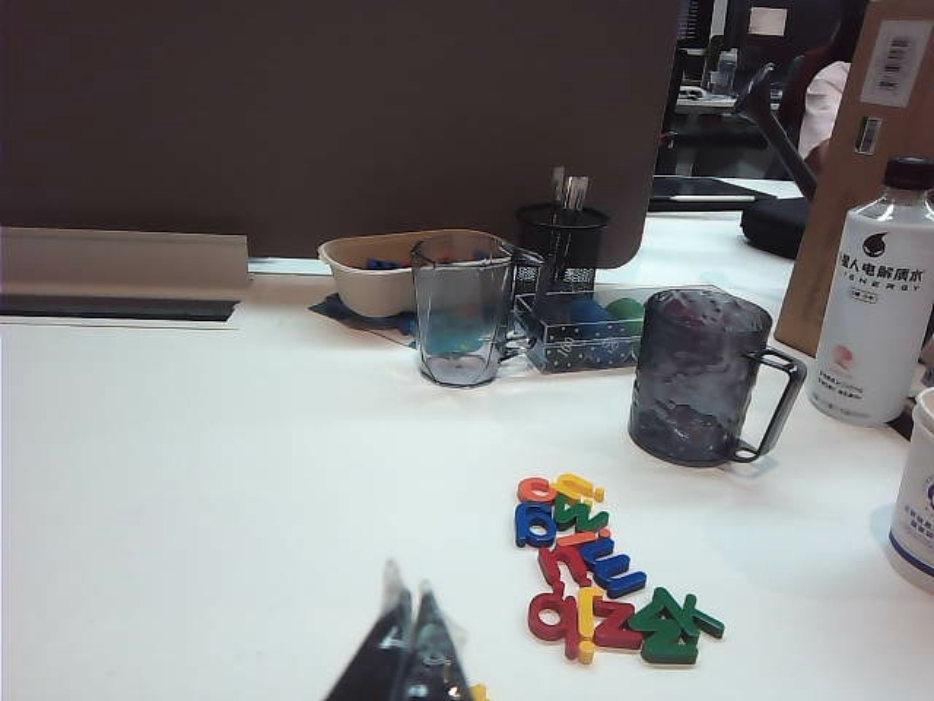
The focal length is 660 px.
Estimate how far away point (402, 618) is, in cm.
8.8
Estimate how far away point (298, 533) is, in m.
0.360
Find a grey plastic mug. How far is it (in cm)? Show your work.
Pixel: (701, 377)
Edge pixels: (707, 466), (731, 296)
Apparent size = sqrt((731 - 707)^2 + (466 - 296)^2) = 172 px
True size ≈ 11.4 cm
Distance from the camera = focal length * true size / apparent size = 660 * 11.4 / 172 = 43.7 cm
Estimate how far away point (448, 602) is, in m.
0.323
